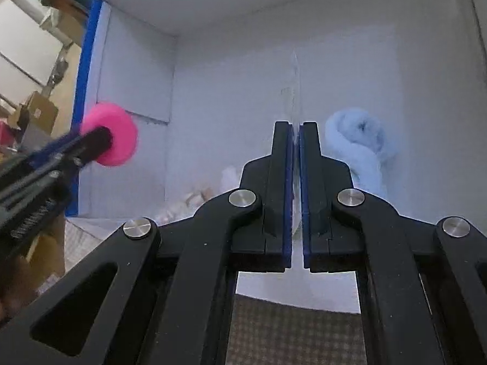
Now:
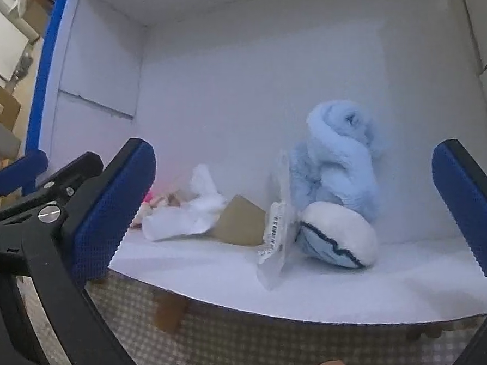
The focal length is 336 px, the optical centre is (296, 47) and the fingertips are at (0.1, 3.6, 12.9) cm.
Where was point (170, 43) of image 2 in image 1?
[200, 53]
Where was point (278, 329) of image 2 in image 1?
[297, 317]
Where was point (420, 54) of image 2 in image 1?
[430, 60]
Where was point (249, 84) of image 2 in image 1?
[274, 91]
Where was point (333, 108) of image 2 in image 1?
[346, 116]
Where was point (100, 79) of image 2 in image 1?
[134, 89]
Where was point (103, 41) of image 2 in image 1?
[136, 55]
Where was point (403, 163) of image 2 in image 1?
[411, 168]
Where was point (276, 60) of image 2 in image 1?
[298, 68]
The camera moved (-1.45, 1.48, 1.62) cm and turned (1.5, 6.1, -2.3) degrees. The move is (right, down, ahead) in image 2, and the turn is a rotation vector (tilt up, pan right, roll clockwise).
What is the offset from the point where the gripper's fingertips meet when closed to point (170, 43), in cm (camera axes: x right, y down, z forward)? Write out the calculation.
Same point in image 1: (200, 53)
Lens distortion: small
Without the rotation = (200, 53) rotated by (-1.5, -6.1, 2.3) degrees = (160, 57)
Disparity in y = 57 - 43 = 14 px
Pixels from centre = 57 - 47 = 10 px
Depth = (focal length * move down - pixels from centre * move ahead) / disparity = (336 * 1.48 - 10 * 1.62) / 14 = (497.28 - 16.2) / 14 = 481.08 / 14 = 34.4 cm
Right of the camera ~ -13.5 cm
Down from the camera ~ -0.4 cm
Offset = (right, down, depth) - fingertips = (-13.5, -0.4, 34.4) - (0.1, 3.6, 12.9) = (-13.6, -4.0, 21.5) cm
Between the fingers? no
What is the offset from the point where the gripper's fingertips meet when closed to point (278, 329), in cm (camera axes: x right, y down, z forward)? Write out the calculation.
Same point in image 1: (297, 317)
Lens distortion: too large to triangulate
Depth by eye ~ 16.5 cm
Right of the camera ~ -1.2 cm
Down from the camera ~ 18.8 cm
Offset = (right, down, depth) - fingertips = (-1.2, 18.8, 16.5) - (0.1, 3.6, 12.9) = (-1.3, 15.2, 3.6) cm
Between the fingers? no
